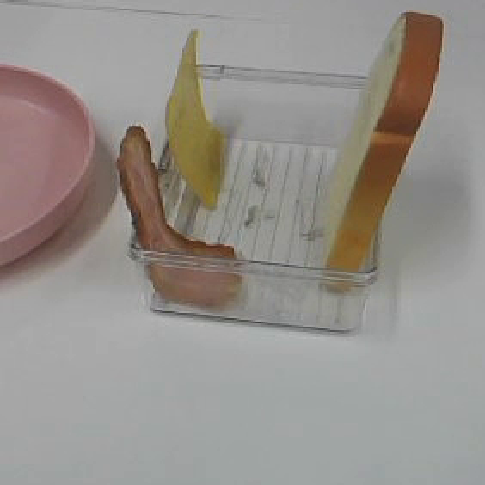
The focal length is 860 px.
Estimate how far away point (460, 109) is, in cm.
61.3
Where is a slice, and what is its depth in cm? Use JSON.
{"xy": [398, 93], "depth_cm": 41.0}
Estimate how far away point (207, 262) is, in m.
0.45
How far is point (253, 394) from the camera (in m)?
0.45
